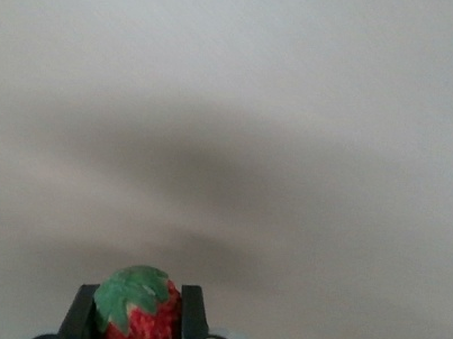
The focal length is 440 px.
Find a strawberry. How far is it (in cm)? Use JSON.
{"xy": [137, 317], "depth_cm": 13.4}
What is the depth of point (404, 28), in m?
0.216
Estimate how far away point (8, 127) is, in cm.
23.9
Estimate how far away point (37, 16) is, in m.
0.226
